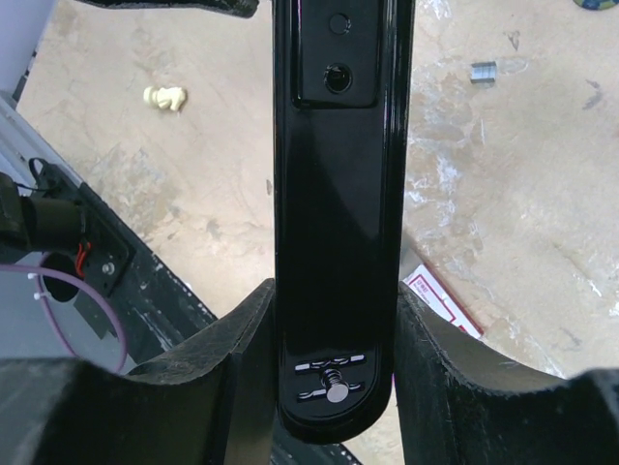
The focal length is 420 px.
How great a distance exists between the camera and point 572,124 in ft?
0.917

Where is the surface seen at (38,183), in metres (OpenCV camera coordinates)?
(-0.348, -0.063, 0.564)

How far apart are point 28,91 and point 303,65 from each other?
665 millimetres

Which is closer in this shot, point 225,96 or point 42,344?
point 225,96

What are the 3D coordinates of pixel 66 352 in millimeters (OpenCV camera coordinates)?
(-302, 149, 540)

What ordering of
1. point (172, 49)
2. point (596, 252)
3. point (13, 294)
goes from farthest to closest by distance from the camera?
point (13, 294) → point (172, 49) → point (596, 252)

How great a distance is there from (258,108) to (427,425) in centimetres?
37.9

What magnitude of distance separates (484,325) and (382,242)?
236mm

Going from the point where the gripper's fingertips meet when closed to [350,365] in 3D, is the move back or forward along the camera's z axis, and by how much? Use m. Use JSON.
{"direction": "back", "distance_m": 0.030}

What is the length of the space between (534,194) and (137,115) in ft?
1.406

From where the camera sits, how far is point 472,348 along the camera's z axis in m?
0.084

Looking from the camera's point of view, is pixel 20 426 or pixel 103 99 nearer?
pixel 20 426

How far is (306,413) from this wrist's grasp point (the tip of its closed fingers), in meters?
0.038

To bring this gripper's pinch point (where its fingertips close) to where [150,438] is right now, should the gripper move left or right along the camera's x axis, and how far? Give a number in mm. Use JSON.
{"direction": "left", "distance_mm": 27}

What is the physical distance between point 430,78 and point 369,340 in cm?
27.5

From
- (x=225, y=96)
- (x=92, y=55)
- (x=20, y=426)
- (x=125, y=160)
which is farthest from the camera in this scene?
(x=92, y=55)

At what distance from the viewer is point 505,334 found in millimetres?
297

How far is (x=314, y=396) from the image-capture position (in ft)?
0.387

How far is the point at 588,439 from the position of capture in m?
0.032

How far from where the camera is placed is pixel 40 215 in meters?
0.473

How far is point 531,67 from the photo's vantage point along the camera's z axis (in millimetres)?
293

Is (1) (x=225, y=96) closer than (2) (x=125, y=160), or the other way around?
(1) (x=225, y=96)

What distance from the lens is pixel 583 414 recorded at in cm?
3.2

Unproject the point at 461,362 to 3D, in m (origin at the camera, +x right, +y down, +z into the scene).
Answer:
(0.028, 0.024, 0.075)

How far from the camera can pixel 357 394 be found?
119 mm

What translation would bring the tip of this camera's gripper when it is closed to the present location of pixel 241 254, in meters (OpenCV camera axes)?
(-0.075, -0.007, 0.271)

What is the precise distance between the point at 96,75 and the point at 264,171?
0.952ft
